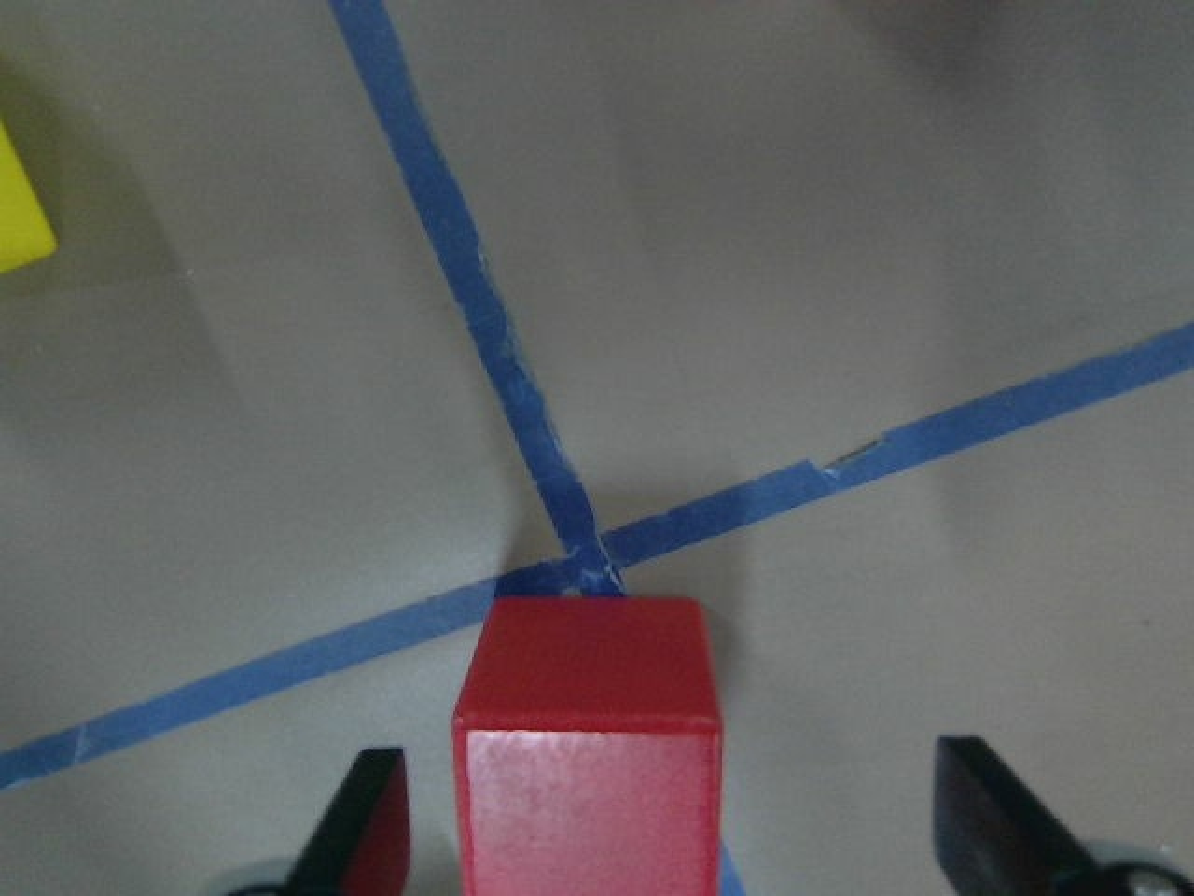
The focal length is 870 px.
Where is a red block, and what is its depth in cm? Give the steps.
Location: (586, 727)
Endpoints: (454, 746), (719, 746)
Size in the image = 719 - 454 = 265 px
True size: about 4.9 cm
Depth = focal length * true size / size in the image = 870 * 4.9 / 265 = 16.1 cm
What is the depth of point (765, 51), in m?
0.170
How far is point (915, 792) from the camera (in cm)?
21.5
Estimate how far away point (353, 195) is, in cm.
17.9
